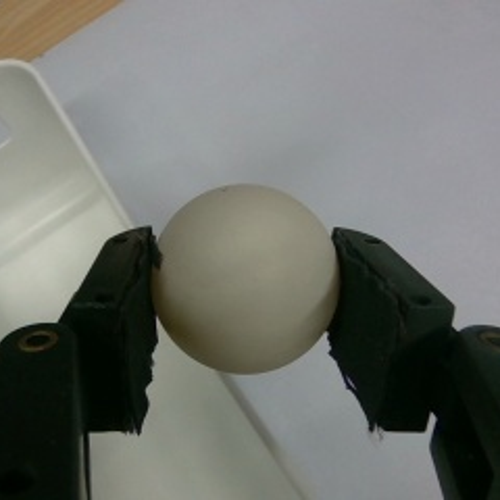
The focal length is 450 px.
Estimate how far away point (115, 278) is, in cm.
8.3
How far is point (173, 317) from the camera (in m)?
0.09
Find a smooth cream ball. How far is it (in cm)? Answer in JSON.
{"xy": [244, 280], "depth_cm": 8.7}
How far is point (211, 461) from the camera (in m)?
0.22
